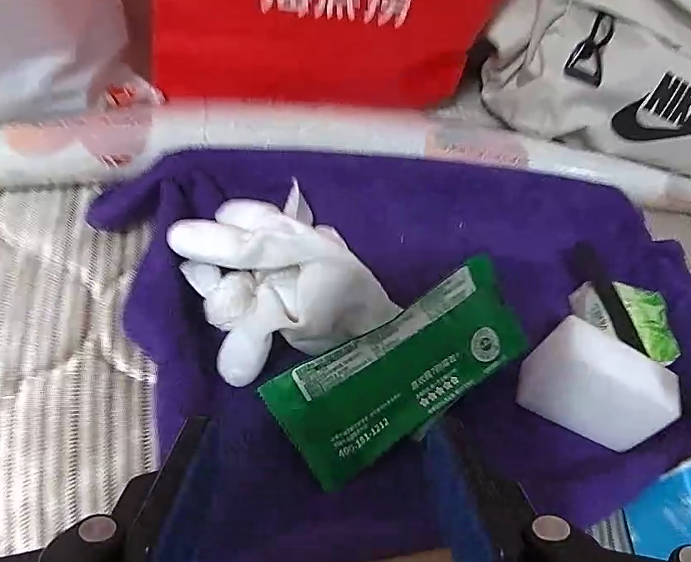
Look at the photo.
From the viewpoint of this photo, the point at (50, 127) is 238 mm away.
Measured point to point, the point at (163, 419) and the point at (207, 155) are 140 mm apart.
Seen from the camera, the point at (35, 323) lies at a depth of 217 mm.
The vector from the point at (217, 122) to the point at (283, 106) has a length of 49 mm.
